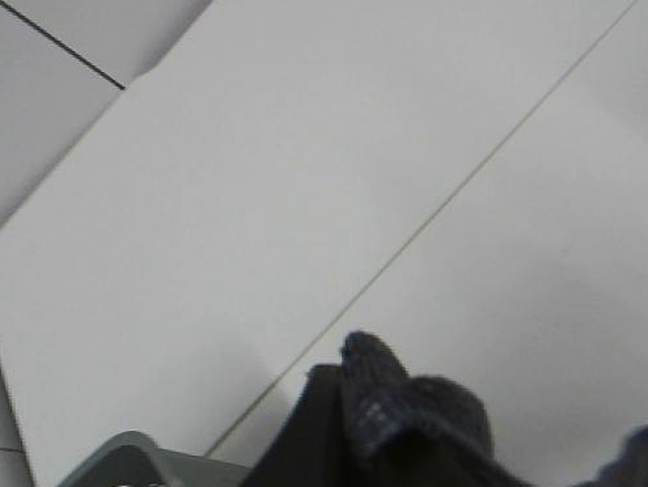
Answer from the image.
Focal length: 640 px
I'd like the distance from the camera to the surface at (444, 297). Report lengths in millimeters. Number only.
615
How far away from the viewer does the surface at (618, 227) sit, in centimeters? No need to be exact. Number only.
55
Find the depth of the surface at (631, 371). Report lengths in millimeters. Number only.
502
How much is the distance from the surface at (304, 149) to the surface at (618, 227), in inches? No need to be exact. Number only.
15
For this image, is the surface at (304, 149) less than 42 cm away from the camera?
No
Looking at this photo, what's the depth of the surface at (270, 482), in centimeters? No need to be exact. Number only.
8
